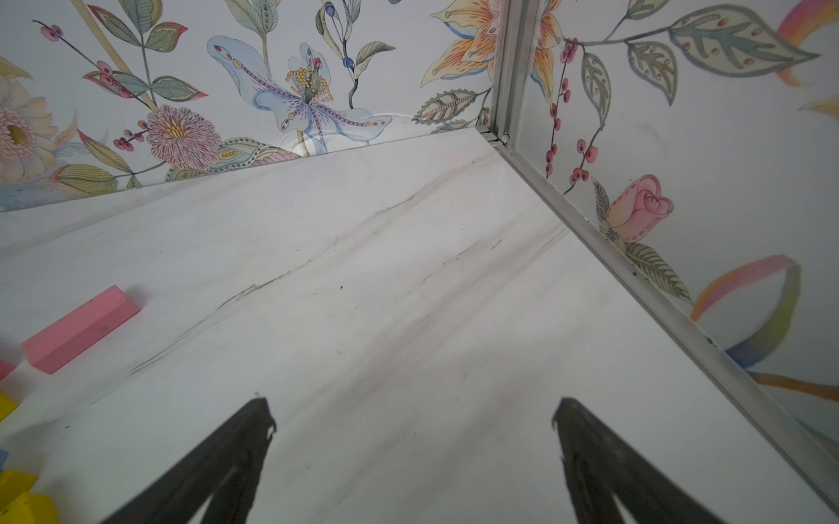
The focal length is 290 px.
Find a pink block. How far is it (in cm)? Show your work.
Location: (74, 333)
Edge pixels: (70, 313), (91, 345)
Apparent size = √((91 − 70)² + (345 − 313)²) = 38 px
True size ≈ 2.9 cm
Distance = focal length × true size ÷ apparent size = 290 × 2.9 ÷ 38 = 22.1 cm
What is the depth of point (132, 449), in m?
0.17
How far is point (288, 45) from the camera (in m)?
0.38
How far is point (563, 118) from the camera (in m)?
0.38
